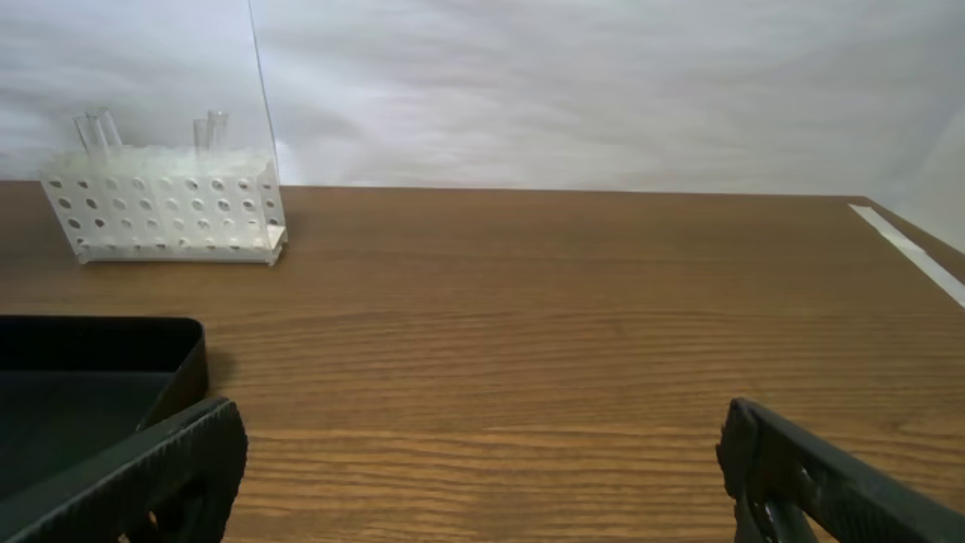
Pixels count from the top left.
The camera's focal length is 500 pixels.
depth from camera for the rack at (166, 211)
I need it in cm. Tell me briefly. Answer: About 43.1 cm from the camera.
hmm, the rack at (166, 211)... left of my hand or right? Answer in a sentence. Answer: That's left.
